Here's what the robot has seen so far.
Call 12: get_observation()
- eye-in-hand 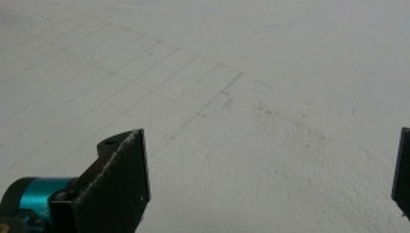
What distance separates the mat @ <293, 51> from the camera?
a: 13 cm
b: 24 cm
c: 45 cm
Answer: b: 24 cm
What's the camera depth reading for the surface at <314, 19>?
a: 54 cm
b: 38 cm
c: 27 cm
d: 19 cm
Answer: c: 27 cm
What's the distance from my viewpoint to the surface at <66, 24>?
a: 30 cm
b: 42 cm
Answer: a: 30 cm
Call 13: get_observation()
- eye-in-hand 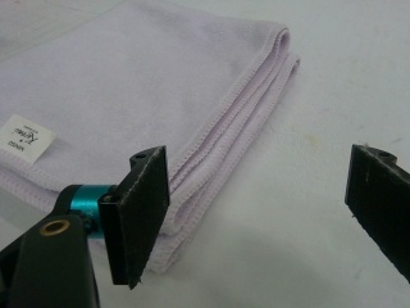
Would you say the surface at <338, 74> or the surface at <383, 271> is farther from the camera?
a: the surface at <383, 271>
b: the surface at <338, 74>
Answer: b: the surface at <338, 74>
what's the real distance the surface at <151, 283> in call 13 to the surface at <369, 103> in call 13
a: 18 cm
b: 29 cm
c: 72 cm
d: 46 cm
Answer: a: 18 cm
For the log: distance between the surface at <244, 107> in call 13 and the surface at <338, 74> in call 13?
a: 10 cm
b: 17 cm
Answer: a: 10 cm
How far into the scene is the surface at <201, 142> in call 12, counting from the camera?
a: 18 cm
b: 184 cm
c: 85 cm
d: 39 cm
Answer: a: 18 cm
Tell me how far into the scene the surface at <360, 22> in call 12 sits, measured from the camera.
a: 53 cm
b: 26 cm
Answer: b: 26 cm
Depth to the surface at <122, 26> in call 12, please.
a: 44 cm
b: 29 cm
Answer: b: 29 cm
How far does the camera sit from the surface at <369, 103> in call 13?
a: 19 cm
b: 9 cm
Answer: a: 19 cm
